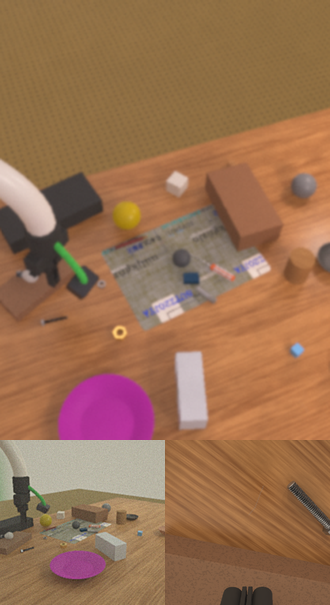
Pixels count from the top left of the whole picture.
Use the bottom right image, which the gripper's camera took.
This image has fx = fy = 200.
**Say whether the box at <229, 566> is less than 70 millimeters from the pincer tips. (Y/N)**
Y.

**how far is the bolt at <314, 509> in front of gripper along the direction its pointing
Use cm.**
Approximately 6.8 centimeters.

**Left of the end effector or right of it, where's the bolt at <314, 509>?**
Right.

